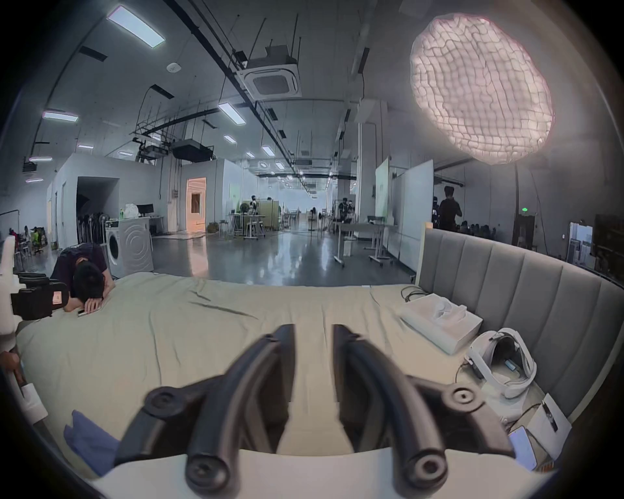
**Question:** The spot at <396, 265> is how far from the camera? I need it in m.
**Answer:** 3.333m

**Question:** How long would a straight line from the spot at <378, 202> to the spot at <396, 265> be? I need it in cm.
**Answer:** 171.9cm

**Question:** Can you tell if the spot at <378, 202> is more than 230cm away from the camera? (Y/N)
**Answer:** Y

